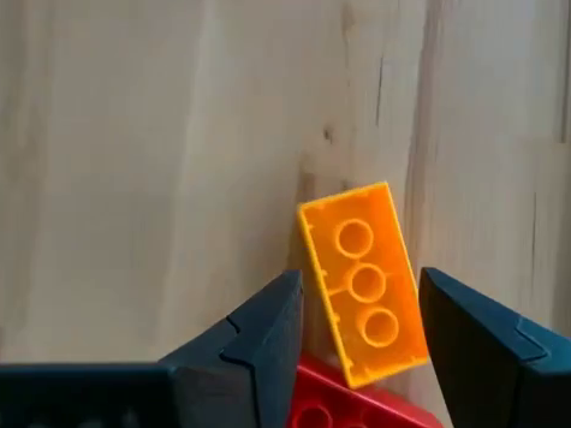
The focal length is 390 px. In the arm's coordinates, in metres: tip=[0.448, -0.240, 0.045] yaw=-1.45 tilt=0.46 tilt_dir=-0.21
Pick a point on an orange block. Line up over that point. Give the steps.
Orange block: pixel (362, 286)
Going straight down, the gripper lands at: (349, 278)
Offset right in the image ≈ 0.004 m
Offset up in the image ≈ -0.003 m
Image right, in the arm's axes = (cos(yaw), sin(yaw)) = (cos(-1.45), sin(-1.45)) = (0.121, -0.993)
Image up, in the arm's axes = (-sin(yaw), cos(yaw)) = (0.993, 0.121)
Move = offset right × image right + offset up × image up = 0.004 × (0.121, -0.993) + (-0.003) × (0.993, 0.121) = (-0.002, -0.004) m
Goal = tip + move = (0.448, -0.240) + (-0.002, -0.004) = (0.446, -0.244) m
Distance to move = √((-0.002)² + (-0.004)²) = 0.004 m
Lined up before the move (within 0.02 m)? 0.004 < 0.02, so yes
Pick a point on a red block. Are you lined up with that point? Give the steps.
Red block: pixel (333, 406)
Going straight down, the gripper lands at: (349, 278)
Offset right in the image ≈ -0.005 m
Offset up in the image ≈ -0.043 m
Image right, in the arm's axes = (cos(yaw), sin(yaw)) = (cos(-1.45), sin(-1.45)) = (0.121, -0.993)
Image up, in the arm's axes = (-sin(yaw), cos(yaw)) = (0.993, 0.121)
Move = offset right × image right + offset up × image up = -0.005 × (0.121, -0.993) + (-0.043) × (0.993, 0.121) = (-0.043, 0.000) m
Goal = tip + move = (0.448, -0.240) + (-0.043, 0.000) = (0.405, -0.240) m
Distance to move = √((-0.043)² + 0.000²) = 0.043 m
Lined up (within 0.02 m)? 0.043 ≥ 0.02, so no
